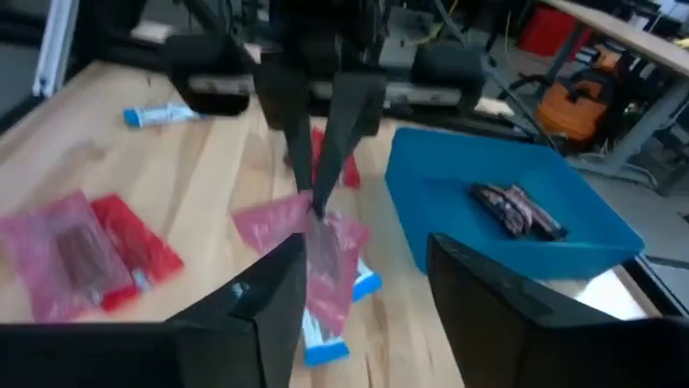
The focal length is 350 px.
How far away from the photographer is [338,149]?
0.632 ft

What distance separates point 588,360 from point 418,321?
280 millimetres

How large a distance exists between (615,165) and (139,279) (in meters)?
2.97

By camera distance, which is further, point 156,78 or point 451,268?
point 156,78

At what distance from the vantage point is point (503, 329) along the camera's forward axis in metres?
0.07

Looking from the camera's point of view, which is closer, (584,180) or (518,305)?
(518,305)

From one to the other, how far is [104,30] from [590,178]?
2.80 metres

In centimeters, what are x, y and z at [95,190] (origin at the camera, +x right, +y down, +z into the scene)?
(-23.5, -0.2, 32.9)

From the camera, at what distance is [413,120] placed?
605 millimetres

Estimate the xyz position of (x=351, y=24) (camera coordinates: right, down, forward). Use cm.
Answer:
(0.5, -9.7, 20.1)

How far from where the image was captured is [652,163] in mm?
2553

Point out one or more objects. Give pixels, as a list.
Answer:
- packet (313, 253)

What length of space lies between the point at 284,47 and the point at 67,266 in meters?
0.23

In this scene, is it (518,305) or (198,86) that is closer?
(518,305)

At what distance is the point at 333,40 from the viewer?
0.20 meters

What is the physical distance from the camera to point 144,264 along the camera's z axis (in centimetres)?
27.8

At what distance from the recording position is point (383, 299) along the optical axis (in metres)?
0.32

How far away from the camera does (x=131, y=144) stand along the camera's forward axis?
1.280 feet
